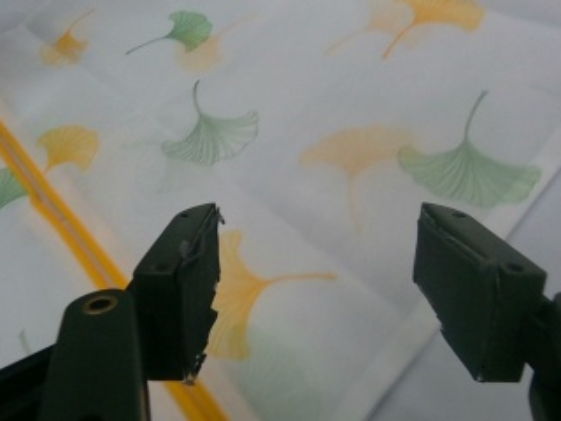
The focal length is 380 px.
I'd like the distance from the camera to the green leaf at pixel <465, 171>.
16.8 cm
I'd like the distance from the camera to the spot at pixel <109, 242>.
19.2 cm
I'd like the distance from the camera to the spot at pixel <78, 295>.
18.2 cm
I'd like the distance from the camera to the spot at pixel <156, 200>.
19.9 cm
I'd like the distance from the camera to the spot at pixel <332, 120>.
19.9 cm
